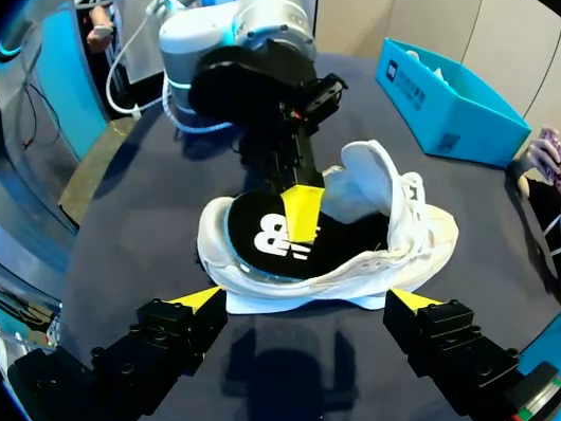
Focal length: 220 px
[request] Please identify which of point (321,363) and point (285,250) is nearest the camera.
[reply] point (285,250)
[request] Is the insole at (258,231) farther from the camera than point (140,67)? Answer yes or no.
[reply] No
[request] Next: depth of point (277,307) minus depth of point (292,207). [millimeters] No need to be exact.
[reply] 61
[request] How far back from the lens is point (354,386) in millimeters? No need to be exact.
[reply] 167
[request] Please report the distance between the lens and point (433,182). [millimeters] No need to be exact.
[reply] 315
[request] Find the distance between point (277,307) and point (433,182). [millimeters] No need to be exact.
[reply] 319
